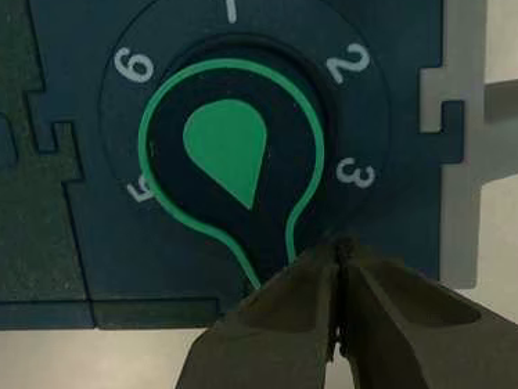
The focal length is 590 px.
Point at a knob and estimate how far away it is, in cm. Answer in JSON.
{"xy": [202, 150], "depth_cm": 12.9}
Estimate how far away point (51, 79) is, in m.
0.15
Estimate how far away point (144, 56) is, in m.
0.14
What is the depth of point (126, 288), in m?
0.17
